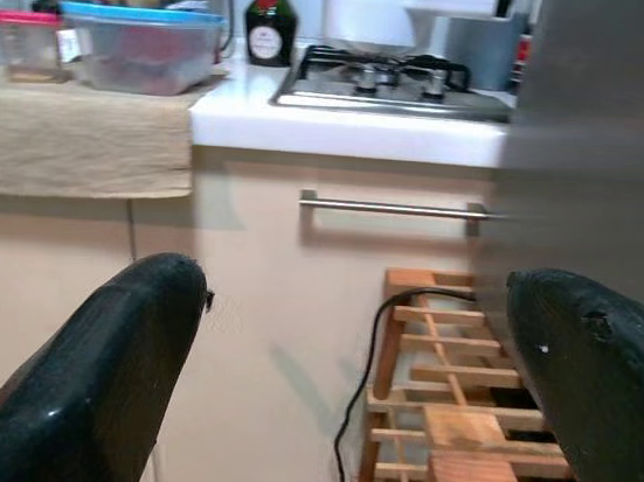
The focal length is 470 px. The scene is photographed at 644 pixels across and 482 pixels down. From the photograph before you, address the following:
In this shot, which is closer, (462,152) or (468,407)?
(468,407)

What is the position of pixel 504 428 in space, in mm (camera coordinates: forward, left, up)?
(357, -136, -141)

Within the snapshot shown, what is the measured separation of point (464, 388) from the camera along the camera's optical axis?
408 millimetres

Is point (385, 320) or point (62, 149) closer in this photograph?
point (62, 149)

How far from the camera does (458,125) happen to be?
48.9cm

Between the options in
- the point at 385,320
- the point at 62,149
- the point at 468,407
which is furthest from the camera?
the point at 385,320

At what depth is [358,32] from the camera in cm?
72.5

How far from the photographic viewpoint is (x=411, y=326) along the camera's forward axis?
1.760 ft

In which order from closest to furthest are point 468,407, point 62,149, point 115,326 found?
1. point 115,326
2. point 468,407
3. point 62,149

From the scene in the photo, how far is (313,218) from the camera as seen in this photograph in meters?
0.513

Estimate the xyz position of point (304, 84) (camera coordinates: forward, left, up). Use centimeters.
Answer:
(55.2, 2.1, 18.4)

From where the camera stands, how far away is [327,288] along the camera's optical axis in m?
0.553

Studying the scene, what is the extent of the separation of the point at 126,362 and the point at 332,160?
1.421 ft

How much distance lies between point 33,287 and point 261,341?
0.901ft

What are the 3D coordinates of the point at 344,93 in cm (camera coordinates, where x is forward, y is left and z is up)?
(52.1, -2.4, 16.3)

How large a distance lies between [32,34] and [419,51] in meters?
0.539

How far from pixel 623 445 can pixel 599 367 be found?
11 millimetres

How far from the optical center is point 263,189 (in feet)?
1.641

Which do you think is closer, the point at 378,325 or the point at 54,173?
the point at 54,173

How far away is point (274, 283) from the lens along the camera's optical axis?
0.549 metres

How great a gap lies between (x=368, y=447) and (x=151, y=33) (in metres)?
0.552

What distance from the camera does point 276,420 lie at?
0.643m
